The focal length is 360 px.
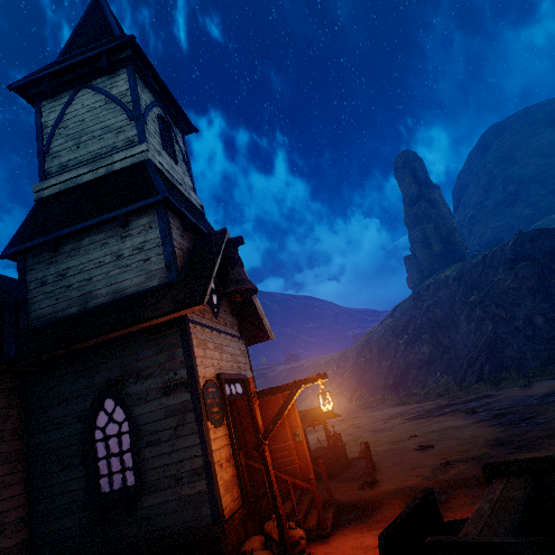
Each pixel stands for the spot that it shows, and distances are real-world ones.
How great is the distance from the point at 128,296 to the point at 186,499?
4.39m

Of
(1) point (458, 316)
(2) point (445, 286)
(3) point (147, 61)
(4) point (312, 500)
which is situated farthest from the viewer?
(2) point (445, 286)

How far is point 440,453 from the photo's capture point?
35.6 ft

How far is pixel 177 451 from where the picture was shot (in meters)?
7.10

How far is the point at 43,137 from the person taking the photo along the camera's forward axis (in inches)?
434

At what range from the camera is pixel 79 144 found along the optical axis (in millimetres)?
10644

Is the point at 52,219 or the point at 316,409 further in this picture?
the point at 316,409

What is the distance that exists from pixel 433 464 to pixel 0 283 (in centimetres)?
1563

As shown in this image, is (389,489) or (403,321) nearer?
(389,489)

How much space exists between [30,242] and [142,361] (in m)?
4.30

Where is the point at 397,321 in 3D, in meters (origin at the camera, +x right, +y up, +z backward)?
(17.51, -6.42, -51.04)

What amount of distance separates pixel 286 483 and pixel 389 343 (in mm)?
43746

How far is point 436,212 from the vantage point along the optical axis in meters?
64.0

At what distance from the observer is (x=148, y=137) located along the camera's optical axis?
1054 cm

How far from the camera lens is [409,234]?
6620 cm

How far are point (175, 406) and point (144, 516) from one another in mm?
2063

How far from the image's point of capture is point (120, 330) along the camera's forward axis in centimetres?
724

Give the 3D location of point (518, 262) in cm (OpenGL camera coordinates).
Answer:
(2441, 145, -3493)

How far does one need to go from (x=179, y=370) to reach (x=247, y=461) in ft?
8.32

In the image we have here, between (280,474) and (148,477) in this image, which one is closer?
(148,477)

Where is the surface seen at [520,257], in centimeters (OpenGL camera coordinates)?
(2477, 203, -3511)

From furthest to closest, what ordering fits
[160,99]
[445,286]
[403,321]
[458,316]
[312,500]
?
[403,321] → [445,286] → [458,316] → [160,99] → [312,500]

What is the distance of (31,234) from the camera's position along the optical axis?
369 inches
